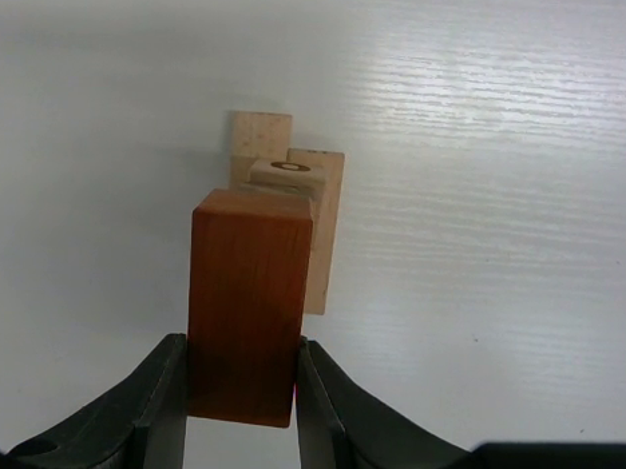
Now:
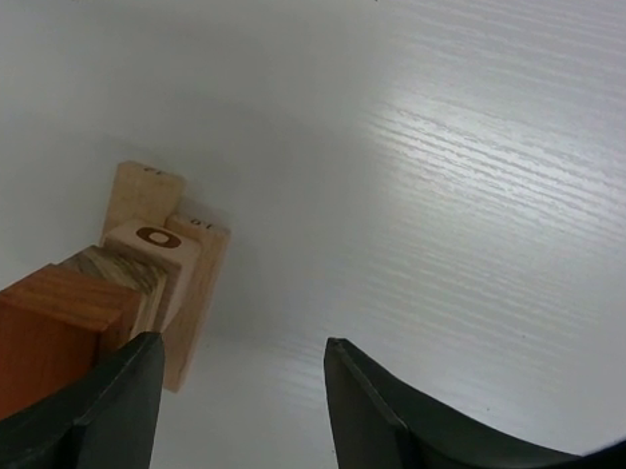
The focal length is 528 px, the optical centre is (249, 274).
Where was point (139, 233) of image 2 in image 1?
[273, 165]
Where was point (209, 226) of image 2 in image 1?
[325, 153]
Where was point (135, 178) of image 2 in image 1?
[252, 122]
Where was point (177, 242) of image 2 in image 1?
[307, 168]
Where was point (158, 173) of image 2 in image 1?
[270, 113]
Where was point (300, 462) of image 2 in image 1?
[447, 359]
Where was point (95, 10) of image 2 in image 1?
out of view
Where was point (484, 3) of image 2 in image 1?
out of view
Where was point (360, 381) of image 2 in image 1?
on the gripper
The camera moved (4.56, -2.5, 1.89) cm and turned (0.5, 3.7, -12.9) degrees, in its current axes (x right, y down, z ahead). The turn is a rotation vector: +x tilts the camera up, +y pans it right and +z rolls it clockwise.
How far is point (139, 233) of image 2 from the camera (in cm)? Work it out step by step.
Match in image 1: (273, 165)
Lens distortion: small
Corrected for the turn = (273, 165) rotated by (-0.5, -3.7, 12.9) degrees = (262, 174)
Parallax in x = 262 - 139 = 123 px
Pixels from centre = 262 - 249 = 13 px
Depth = (focal length * move right - pixels from centre * move ahead) / parallax = (528 * 4.56 - 13 * 1.89) / 123 = (2407.68 - 24.57) / 123 = 2383.11 / 123 = 19.4 cm
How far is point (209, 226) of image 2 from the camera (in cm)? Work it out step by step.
Match in image 1: (325, 153)
Lens distortion: small
Corrected for the turn = (325, 153) rotated by (-0.5, -3.7, 12.9) degrees = (315, 175)
Parallax in x = 315 - 209 = 106 px
Pixels from centre = 315 - 249 = 66 px
Depth = (focal length * move right - pixels from centre * move ahead) / parallax = (528 * 4.56 - 66 * 1.89) / 106 = (2407.68 - 124.74) / 106 = 2282.94 / 106 = 21.5 cm
